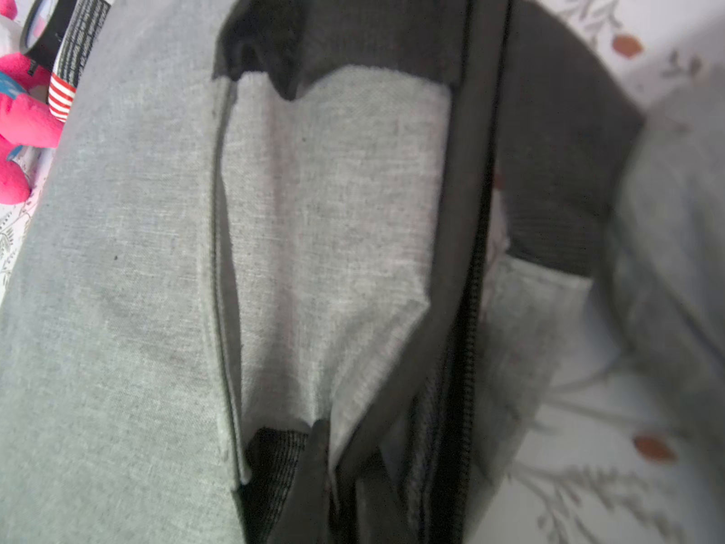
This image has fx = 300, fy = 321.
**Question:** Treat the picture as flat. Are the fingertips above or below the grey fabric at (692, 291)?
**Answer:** Below

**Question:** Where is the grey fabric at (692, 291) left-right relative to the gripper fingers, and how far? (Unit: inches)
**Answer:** Right 3.5 inches

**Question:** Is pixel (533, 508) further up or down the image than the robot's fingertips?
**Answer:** Down

